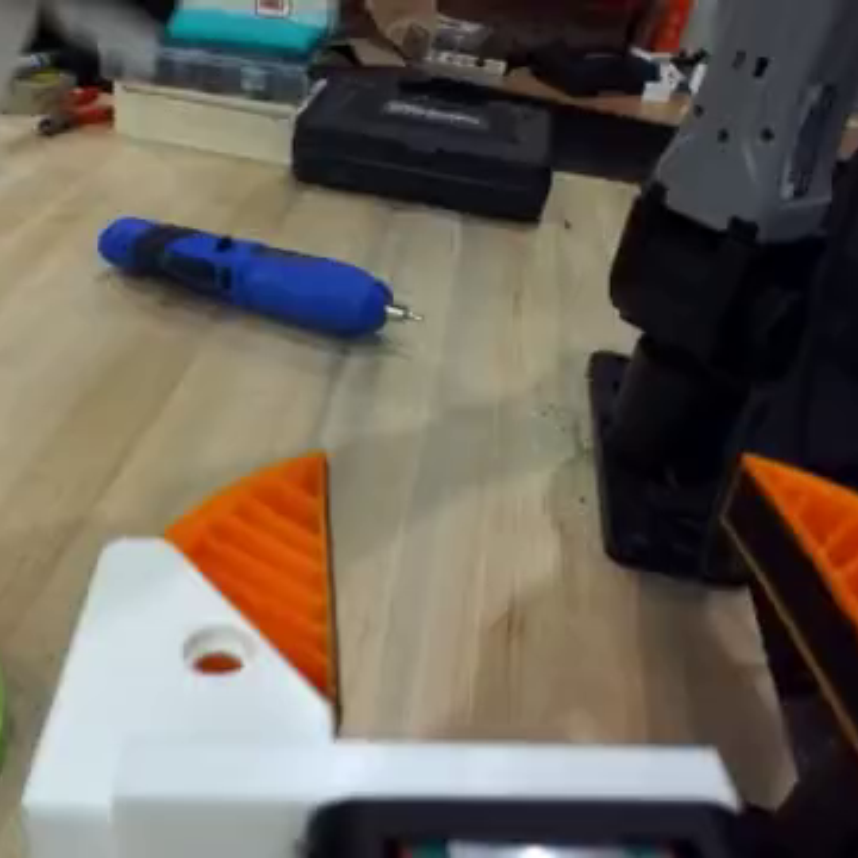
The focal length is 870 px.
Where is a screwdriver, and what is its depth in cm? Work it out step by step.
Position in the image: (253, 270)
Edge pixels: (101, 235), (407, 319)
Span in the image = √((407 - 101)² + (319 - 235)²) = 317 px
Physical span ≈ 21.7 cm
Depth = focal length × physical span / span in the image = 870 × 21.7 / 317 = 59.6 cm
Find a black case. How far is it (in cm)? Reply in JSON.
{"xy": [420, 132], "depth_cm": 78.5}
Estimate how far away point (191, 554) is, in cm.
12.9
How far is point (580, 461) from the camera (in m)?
0.489
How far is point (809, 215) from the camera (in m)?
0.375
